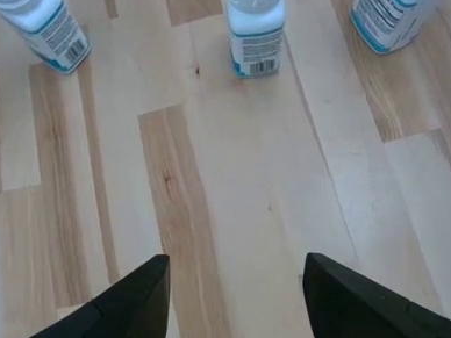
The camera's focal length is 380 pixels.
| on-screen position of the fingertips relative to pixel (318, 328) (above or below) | Above |
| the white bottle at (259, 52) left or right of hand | Right |
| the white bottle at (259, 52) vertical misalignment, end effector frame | 6.4 cm up |
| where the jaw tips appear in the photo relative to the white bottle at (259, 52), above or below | Below |
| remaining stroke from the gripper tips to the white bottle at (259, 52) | 19.5 cm |
